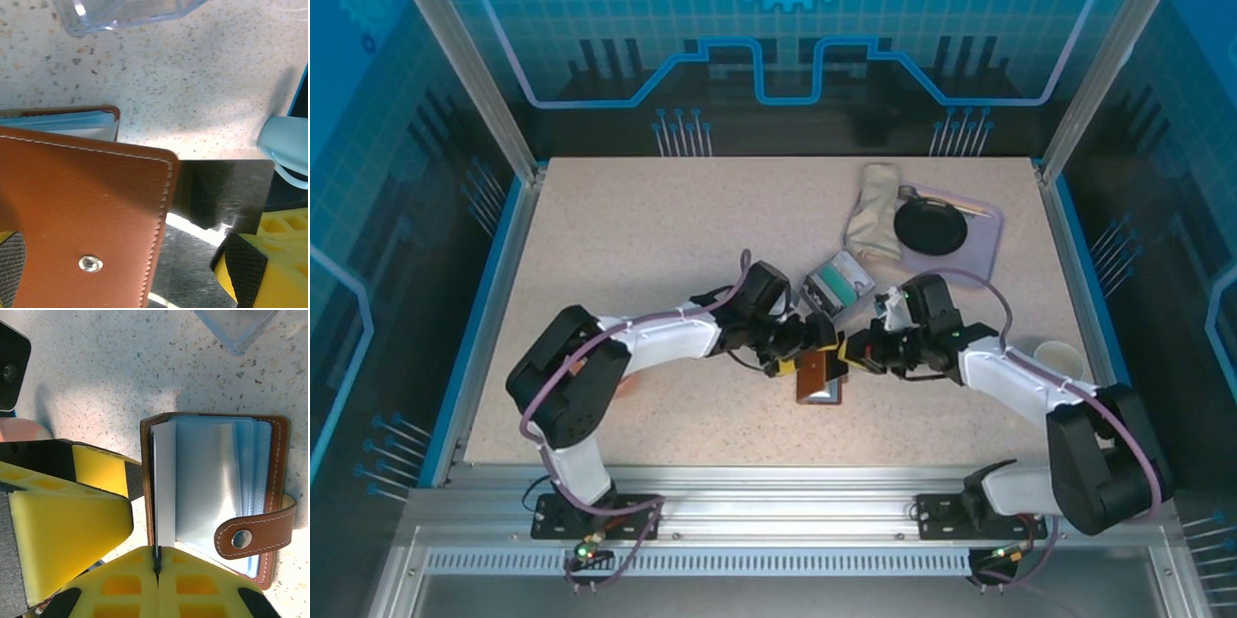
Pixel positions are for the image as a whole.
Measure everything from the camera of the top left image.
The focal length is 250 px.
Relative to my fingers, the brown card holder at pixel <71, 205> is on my left.
